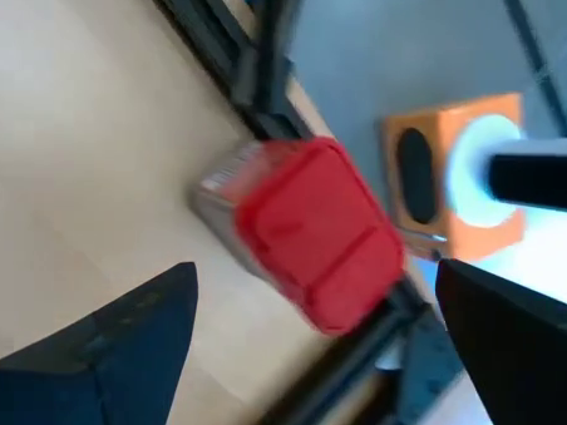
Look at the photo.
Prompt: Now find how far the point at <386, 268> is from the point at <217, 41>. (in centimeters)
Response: 12.3 centimeters

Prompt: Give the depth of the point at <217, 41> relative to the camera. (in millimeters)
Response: I'd estimate 184 millimeters.

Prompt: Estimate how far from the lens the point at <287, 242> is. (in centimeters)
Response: Depth: 13.8 centimeters.

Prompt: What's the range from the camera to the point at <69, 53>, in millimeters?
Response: Its depth is about 172 millimeters.

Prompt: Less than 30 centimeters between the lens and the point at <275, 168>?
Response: Yes.

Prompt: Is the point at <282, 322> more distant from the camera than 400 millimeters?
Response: No.

